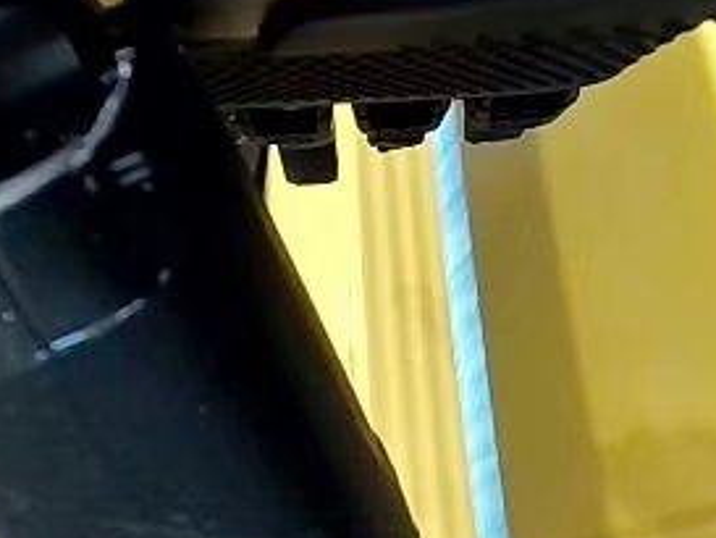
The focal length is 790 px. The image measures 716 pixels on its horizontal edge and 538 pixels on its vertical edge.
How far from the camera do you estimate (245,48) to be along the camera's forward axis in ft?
0.203

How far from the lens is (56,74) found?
52 millimetres

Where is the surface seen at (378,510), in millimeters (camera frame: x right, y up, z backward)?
(2, -21, -68)

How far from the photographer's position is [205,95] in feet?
0.188

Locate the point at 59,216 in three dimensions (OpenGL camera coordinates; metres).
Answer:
(-0.019, 0.003, -0.048)

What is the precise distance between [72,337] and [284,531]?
0.077 feet

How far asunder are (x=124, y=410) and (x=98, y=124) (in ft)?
0.064

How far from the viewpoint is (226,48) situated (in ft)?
0.202

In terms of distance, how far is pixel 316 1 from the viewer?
0.188 ft

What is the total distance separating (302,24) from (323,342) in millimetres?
25

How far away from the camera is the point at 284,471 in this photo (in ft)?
0.198

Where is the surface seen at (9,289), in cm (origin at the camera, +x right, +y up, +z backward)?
(-2.2, -0.1, -4.9)

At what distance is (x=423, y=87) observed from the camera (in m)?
0.074

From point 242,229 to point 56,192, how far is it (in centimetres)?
1.4

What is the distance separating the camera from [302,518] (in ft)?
0.204

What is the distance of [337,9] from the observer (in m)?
0.058
